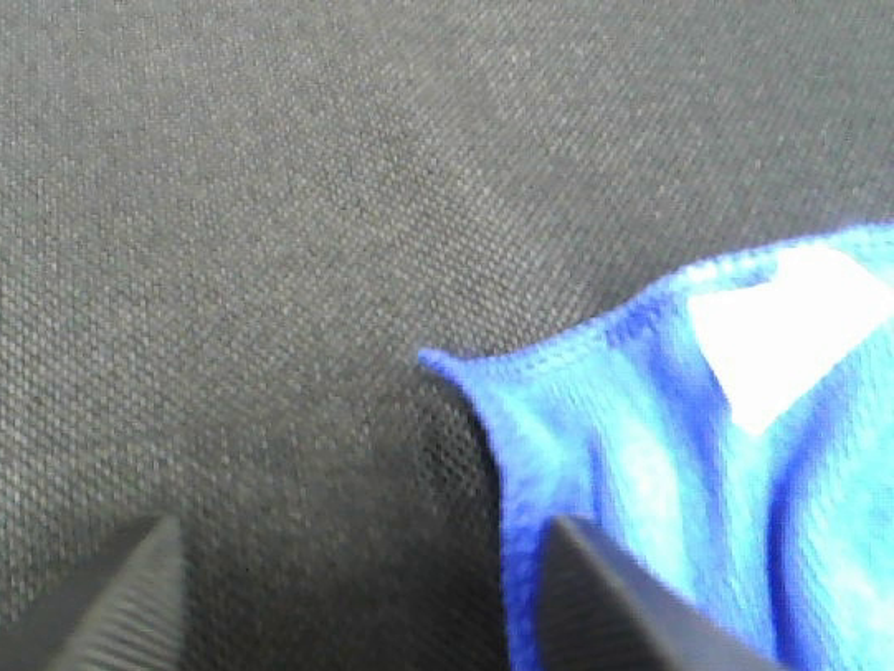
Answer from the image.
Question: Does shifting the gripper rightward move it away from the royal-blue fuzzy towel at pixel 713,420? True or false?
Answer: False

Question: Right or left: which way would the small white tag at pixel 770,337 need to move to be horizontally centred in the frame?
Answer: left

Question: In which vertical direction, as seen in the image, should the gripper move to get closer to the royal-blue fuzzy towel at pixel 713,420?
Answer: up

